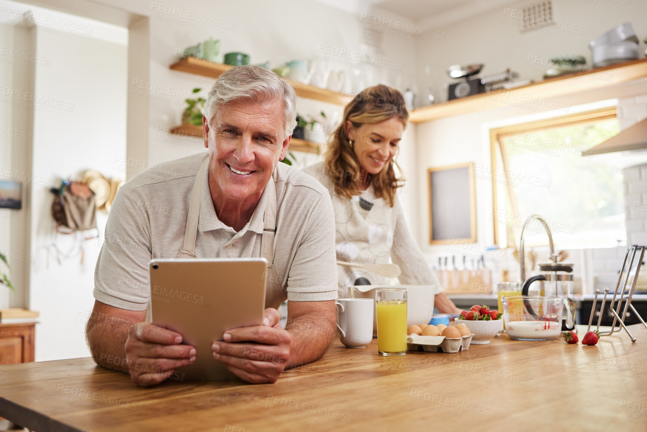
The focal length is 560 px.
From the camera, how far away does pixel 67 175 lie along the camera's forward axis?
4.82 metres

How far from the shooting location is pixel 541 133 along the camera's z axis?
15.4 feet

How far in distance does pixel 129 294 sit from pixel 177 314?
347 mm

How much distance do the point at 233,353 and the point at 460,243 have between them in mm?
4050

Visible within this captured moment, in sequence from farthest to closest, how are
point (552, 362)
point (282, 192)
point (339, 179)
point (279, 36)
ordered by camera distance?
point (279, 36) > point (339, 179) > point (282, 192) > point (552, 362)

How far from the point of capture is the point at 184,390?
1.00 meters

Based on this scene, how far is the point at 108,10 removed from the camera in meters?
3.34

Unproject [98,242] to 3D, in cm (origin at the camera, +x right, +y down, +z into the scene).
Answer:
(-204, 24, 512)

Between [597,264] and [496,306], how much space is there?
939 mm

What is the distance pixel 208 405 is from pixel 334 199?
1.38 metres

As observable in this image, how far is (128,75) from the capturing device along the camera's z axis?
3.62m

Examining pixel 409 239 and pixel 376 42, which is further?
pixel 376 42

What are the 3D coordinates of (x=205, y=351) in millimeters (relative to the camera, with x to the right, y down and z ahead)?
(-221, 253, 1053)

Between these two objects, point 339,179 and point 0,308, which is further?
point 0,308

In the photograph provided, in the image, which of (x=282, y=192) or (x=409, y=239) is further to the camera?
(x=409, y=239)

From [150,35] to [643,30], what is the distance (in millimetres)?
3326

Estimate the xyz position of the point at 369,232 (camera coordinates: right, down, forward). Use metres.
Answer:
(0.18, 0.07, 2.23)

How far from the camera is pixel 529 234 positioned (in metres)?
4.74

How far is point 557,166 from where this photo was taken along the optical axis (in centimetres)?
463

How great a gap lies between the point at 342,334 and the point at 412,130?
13.0ft

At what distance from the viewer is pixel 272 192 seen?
152 centimetres

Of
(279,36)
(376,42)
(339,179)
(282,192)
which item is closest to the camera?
(282,192)

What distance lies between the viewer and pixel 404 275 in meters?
2.40
